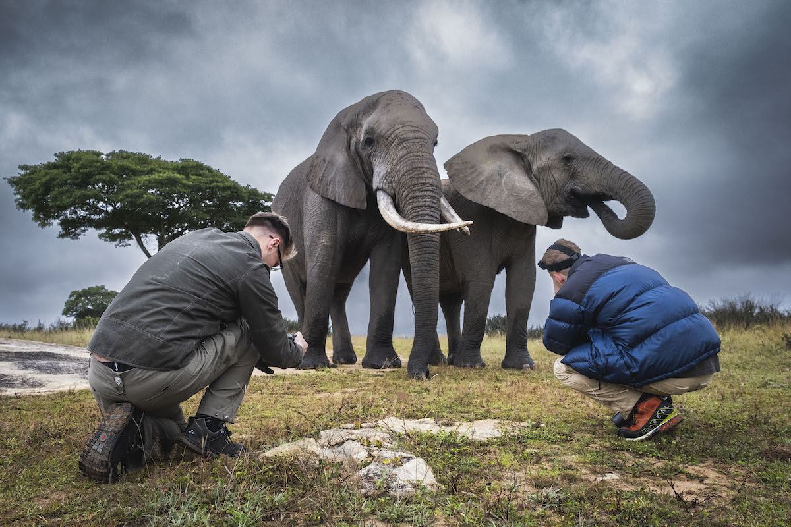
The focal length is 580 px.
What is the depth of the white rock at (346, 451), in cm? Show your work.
Edges: (319, 450), (368, 451)
Physical size ≈ 27.0 cm
Apparent size = sqrt((368 - 319)^2 + (451 - 450)^2) = 49 px
Distance from the camera = focal length * physical size / apparent size = 580 * 27.0 / 49 = 319.6 cm
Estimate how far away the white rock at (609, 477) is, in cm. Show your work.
Edges: (596, 478), (619, 476)
Physical size ≈ 12.6 cm
Apparent size = sqrt((619 - 596)^2 + (478 - 476)^2) = 23 px
Distance from the camera = focal length * physical size / apparent size = 580 * 12.6 / 23 = 317.7 cm
